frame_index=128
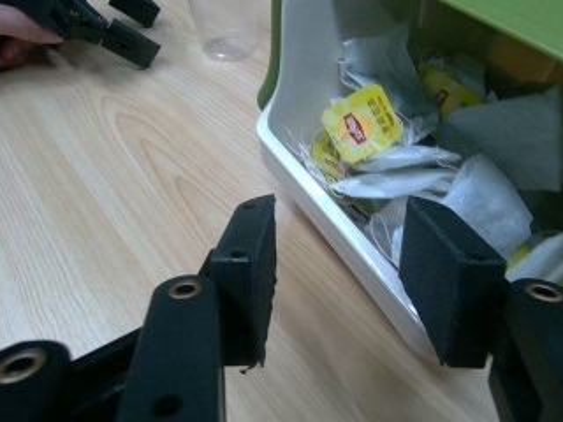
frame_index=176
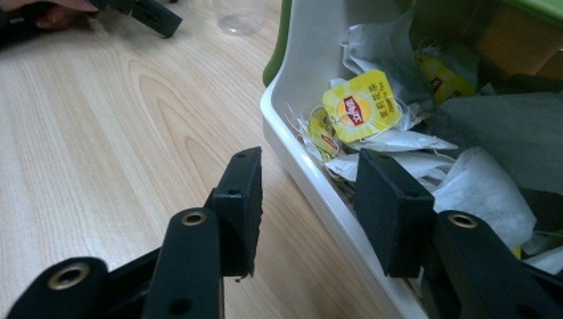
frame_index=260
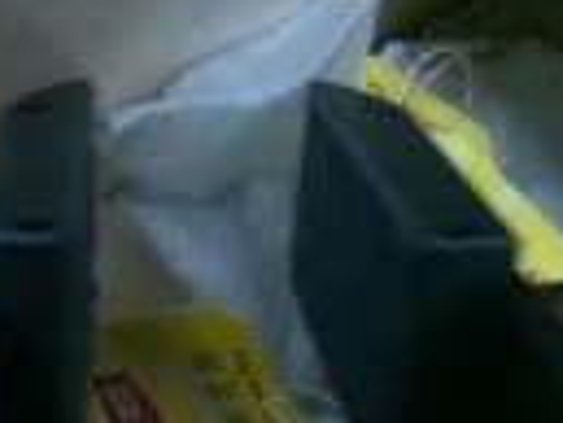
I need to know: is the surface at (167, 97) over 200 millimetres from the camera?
no
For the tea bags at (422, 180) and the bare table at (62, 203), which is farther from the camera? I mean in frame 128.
the bare table
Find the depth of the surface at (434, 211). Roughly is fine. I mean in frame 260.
approximately 79 millimetres
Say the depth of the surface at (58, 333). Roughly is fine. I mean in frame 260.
approximately 68 millimetres
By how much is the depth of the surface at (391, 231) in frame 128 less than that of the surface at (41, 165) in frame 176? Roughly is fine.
38 millimetres
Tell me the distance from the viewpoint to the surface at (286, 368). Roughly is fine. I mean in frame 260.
approximately 104 millimetres
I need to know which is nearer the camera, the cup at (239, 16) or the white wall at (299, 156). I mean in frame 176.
the white wall
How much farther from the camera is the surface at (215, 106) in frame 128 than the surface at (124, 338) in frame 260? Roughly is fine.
182 millimetres
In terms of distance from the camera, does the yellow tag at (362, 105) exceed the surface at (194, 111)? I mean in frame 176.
no
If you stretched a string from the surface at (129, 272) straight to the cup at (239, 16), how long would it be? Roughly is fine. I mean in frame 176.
approximately 271 millimetres
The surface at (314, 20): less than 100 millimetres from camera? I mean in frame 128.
no
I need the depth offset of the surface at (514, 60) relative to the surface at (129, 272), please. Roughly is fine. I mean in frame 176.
approximately 96 millimetres
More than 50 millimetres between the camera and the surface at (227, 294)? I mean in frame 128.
yes
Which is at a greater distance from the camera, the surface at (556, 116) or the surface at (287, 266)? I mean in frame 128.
the surface at (287, 266)
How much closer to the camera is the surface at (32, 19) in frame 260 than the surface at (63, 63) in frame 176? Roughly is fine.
175 millimetres
